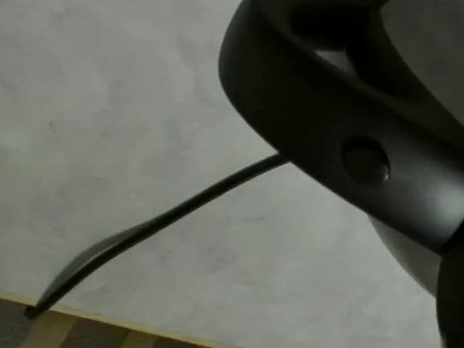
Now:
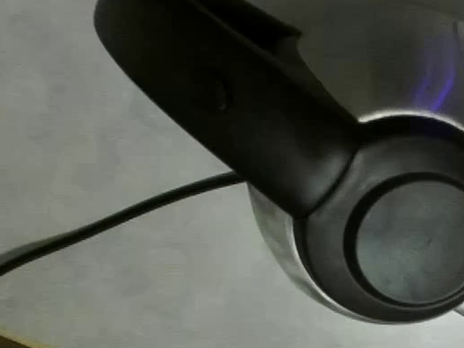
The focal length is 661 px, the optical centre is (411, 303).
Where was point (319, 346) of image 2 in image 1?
[404, 294]
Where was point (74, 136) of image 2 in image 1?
[140, 128]
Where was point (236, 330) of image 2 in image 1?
[321, 289]
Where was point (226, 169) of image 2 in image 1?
hidden
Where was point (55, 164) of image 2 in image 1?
[125, 158]
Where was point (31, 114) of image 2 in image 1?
[93, 111]
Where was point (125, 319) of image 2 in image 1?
[214, 293]
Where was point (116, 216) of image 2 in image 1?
[194, 200]
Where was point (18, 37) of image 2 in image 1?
[67, 35]
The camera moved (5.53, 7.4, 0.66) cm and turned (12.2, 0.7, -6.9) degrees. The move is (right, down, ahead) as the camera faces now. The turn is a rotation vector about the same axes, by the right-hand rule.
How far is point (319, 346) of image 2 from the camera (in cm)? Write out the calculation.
In image 1: (404, 294)
Lens distortion: small
Corrected for the turn = (404, 294) rotated by (-12.2, -0.7, 6.9) degrees = (388, 435)
Shift in y = 435 - 346 = 89 px
Pixels from centre = 435 - 303 = 132 px
Depth = (focal length * move down - pixels from centre * move ahead) / shift = (661 * 7.4 - 132 * 0.66) / 89 = (4891.4 - 87.12) / 89 = 4804.28 / 89 = 54.0 cm
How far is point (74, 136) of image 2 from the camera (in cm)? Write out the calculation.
In image 1: (140, 128)
Lens distortion: small
Corrected for the turn = (140, 128) rotated by (-12.2, -0.7, 6.9) degrees = (155, 241)
Shift in y = 241 - 136 = 105 px
Pixels from centre = 241 - 303 = -62 px
Depth = (focal length * move down - pixels from centre * move ahead) / shift = (661 * 7.4 - (-62) * 0.66) / 105 = (4891.4 - (-40.92)) / 105 = 4932.32 / 105 = 47.0 cm
